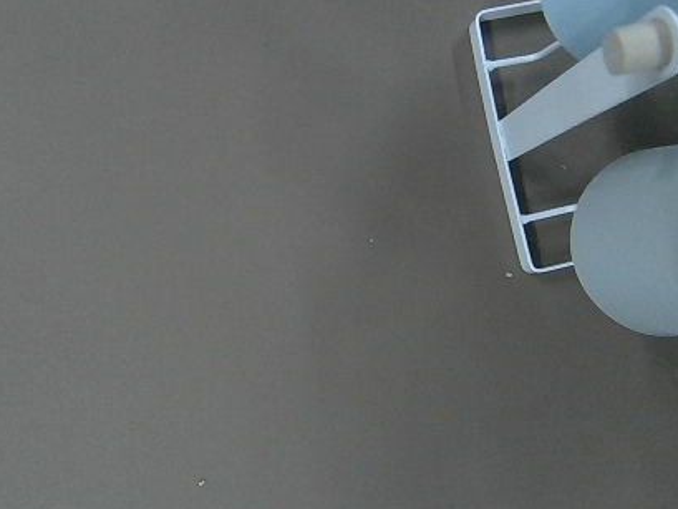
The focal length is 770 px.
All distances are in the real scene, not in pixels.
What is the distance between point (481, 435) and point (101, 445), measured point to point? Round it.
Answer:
7 inches
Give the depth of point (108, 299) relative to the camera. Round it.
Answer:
15 inches
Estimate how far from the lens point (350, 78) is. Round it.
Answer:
15 inches
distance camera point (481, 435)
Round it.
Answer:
15 inches
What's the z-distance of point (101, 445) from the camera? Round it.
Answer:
15 inches
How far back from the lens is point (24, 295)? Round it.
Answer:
15 inches
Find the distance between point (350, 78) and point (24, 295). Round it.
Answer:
8 inches
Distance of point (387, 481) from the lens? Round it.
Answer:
15 inches
